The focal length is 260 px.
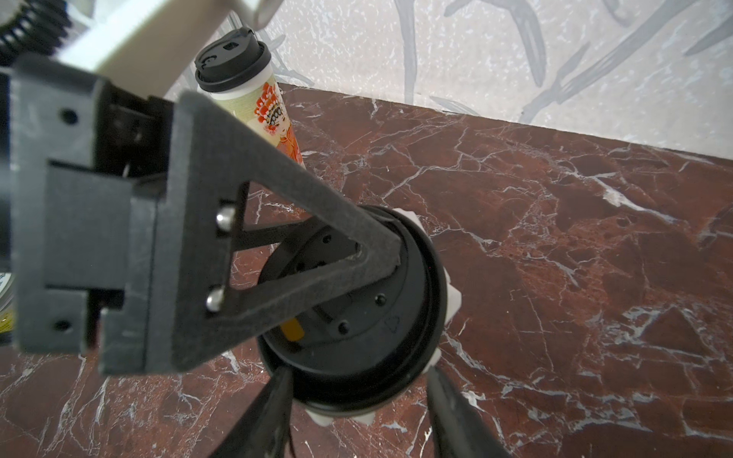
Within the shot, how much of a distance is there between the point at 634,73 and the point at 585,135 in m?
0.076

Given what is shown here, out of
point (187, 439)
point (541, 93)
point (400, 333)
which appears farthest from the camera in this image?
point (541, 93)

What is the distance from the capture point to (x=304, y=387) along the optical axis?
3.91 inches

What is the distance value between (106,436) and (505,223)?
49.4cm

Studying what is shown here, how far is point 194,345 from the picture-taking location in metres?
0.068

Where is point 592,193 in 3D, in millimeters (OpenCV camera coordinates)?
(289, -43, 316)

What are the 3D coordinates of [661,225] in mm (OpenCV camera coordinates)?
(329, -5, 279)

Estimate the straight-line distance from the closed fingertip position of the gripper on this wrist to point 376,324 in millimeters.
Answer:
18

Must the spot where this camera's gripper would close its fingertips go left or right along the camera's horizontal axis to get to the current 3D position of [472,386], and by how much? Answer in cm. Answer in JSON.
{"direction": "right", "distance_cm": 10.4}

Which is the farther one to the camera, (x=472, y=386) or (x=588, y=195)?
(x=588, y=195)

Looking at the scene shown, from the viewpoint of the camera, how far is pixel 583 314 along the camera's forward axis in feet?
0.812

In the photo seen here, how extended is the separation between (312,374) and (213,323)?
45 mm

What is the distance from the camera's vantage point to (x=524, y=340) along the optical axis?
0.245 meters

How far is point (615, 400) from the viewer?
210 millimetres

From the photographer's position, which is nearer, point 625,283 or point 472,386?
point 472,386

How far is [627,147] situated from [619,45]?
0.388 feet

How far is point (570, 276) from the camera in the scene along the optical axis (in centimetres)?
26.9

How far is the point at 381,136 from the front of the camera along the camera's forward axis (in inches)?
17.77

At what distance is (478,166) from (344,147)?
22.0cm

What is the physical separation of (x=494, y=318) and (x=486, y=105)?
0.344m

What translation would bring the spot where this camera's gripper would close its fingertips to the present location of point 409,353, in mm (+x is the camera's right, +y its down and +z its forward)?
(20, -6, 6)

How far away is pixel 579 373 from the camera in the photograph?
22.4cm

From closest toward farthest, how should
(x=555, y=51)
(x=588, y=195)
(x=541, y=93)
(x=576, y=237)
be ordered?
(x=576, y=237)
(x=588, y=195)
(x=555, y=51)
(x=541, y=93)

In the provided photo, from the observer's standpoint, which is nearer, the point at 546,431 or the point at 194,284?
the point at 194,284

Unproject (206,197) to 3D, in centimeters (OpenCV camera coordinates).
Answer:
(-3.6, -0.7, 6.2)

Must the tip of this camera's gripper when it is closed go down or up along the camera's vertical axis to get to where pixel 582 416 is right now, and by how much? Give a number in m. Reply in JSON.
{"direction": "down", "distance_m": 0.090}

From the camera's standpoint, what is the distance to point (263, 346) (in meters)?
0.111
